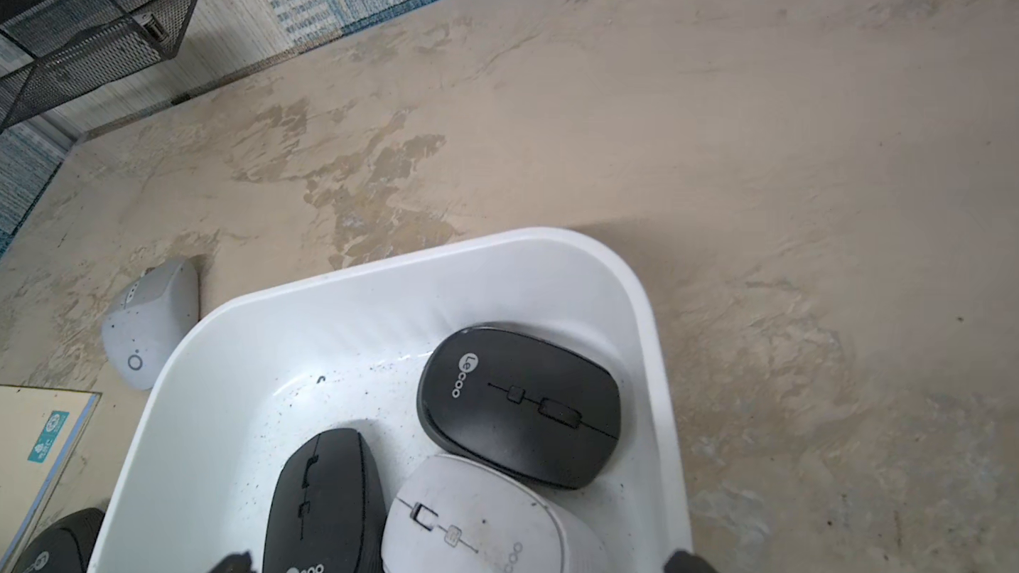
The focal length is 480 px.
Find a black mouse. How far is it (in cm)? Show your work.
Location: (519, 404)
Edge pixels: (424, 369), (617, 440)
Span in pixels = √((617 - 424)² + (440 - 369)²) = 206 px
Real span ≈ 9.3 cm
Depth = focal length · real span / span in pixels = 480 · 9.3 / 206 = 21.7 cm
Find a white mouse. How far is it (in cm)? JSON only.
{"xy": [494, 561], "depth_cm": 18.0}
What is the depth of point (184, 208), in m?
0.481
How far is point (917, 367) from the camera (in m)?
0.182
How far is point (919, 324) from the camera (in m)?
0.188
